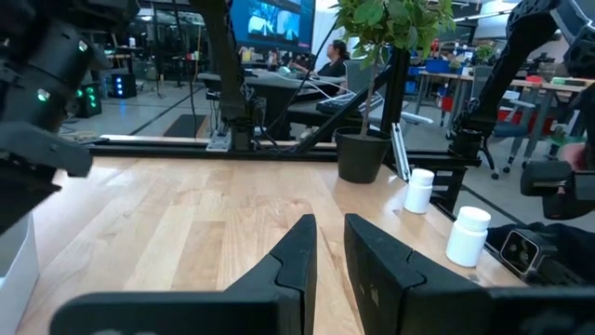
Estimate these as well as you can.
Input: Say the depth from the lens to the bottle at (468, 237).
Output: The depth is 383 mm.
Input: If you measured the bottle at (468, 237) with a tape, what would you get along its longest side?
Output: Estimated 80 mm.
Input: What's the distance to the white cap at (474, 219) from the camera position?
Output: Maybe 376 mm.
